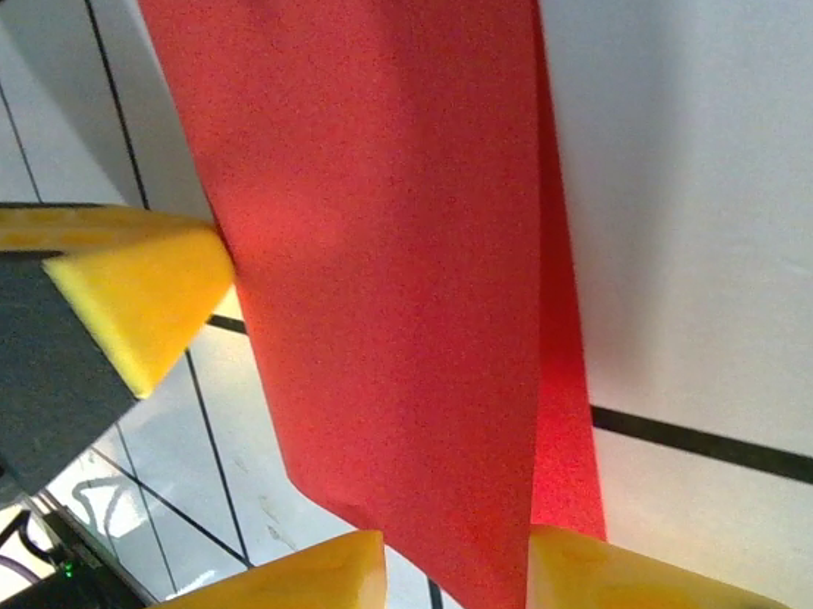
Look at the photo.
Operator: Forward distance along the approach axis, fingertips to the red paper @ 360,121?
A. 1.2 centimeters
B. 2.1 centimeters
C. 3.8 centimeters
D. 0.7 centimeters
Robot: C. 3.8 centimeters
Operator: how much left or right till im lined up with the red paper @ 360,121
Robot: 1.5 centimeters to the left
